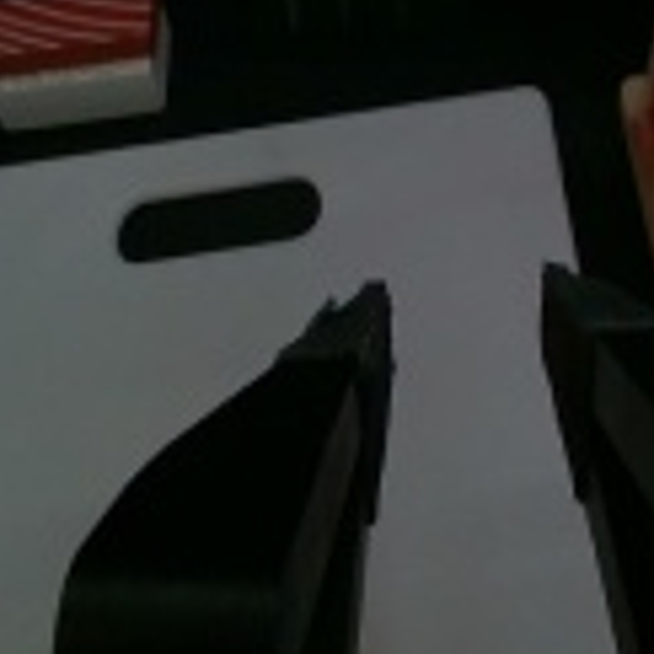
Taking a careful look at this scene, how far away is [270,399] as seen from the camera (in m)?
0.103

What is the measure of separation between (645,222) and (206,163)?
16.7 cm

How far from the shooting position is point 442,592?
0.819 feet

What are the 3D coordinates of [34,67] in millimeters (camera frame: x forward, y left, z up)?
(330, 112, 75)

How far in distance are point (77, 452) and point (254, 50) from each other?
0.467 feet

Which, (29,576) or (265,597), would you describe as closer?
(265,597)

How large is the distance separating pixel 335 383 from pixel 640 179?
22.7cm

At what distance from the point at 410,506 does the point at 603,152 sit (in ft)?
0.423

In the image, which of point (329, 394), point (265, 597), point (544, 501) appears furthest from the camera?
point (544, 501)

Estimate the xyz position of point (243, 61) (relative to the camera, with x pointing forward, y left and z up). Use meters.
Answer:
(0.350, 0.034, 0.083)

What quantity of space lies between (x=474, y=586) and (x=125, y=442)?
11.9 cm

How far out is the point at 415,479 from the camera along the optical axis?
0.870 ft

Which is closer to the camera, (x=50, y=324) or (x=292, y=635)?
(x=292, y=635)

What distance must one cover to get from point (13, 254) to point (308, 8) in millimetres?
133

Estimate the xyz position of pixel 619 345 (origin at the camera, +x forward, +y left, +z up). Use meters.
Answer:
(0.107, -0.038, -0.002)

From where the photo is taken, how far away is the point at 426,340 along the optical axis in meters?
0.286

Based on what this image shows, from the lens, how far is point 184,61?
13.95 inches

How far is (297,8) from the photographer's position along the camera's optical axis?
13.29 inches

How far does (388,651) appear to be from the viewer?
0.807 ft

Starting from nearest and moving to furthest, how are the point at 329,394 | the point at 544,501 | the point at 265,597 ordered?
the point at 265,597 < the point at 329,394 < the point at 544,501

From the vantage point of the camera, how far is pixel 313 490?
0.085 metres

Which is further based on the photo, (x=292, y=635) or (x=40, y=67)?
(x=40, y=67)

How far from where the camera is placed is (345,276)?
0.988 ft
